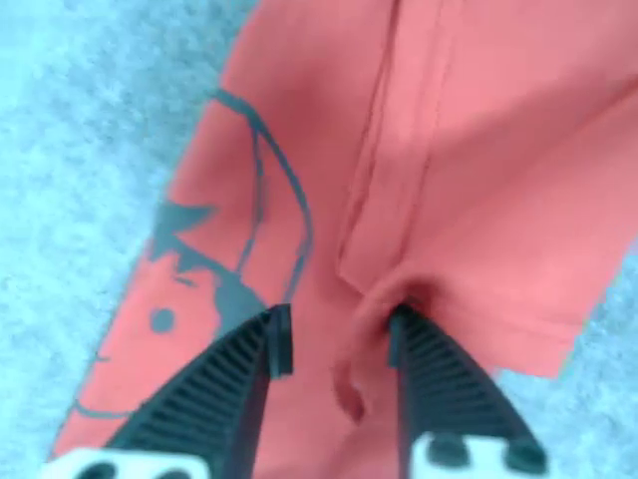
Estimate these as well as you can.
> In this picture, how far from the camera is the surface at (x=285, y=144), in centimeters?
It's about 15.1cm away.
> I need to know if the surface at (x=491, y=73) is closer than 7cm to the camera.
No.
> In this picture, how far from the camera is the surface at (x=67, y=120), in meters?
About 0.169m.
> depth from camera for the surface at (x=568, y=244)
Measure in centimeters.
Close to 13.9cm.
